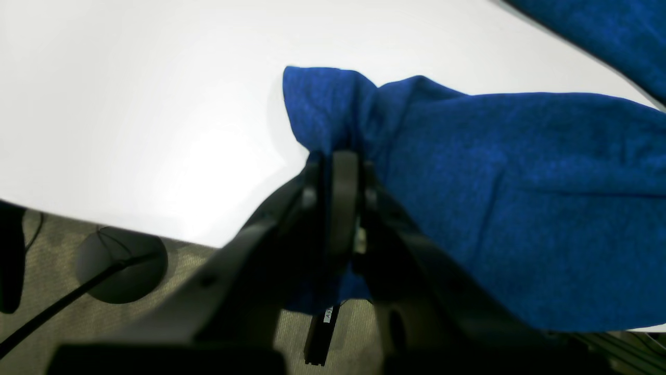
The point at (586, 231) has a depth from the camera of 164 mm.
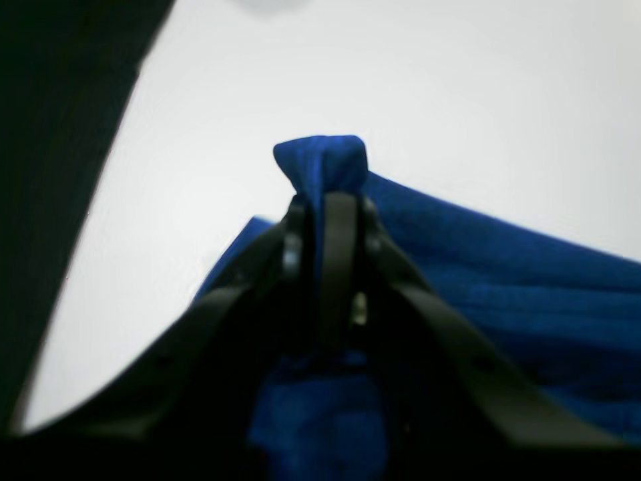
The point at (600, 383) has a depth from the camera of 172 mm.
